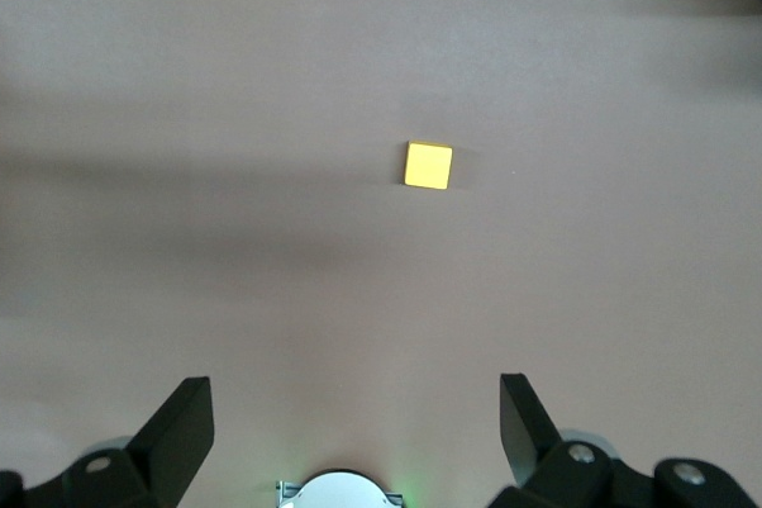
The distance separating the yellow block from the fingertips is 42.5 cm.
